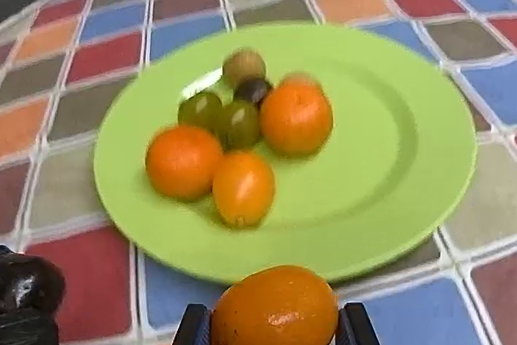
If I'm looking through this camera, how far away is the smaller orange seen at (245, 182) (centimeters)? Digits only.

20.9

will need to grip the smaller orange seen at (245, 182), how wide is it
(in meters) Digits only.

0.029

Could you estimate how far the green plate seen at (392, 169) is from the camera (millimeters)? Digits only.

241

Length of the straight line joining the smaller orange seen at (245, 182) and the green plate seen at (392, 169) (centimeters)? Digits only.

8.4

